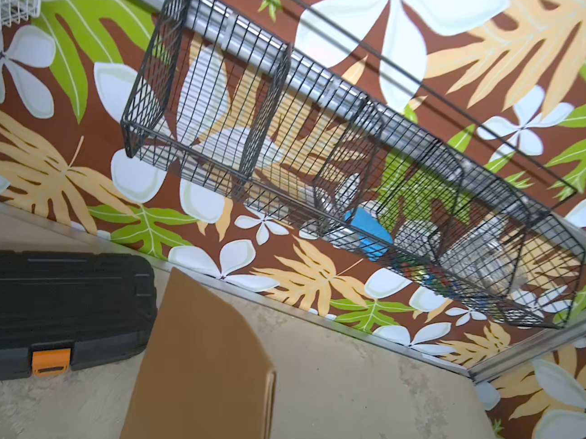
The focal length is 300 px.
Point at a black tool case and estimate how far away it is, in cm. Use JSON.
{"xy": [29, 310], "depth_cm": 34.7}
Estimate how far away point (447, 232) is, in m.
0.492
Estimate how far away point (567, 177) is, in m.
0.434
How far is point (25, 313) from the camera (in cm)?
34.2
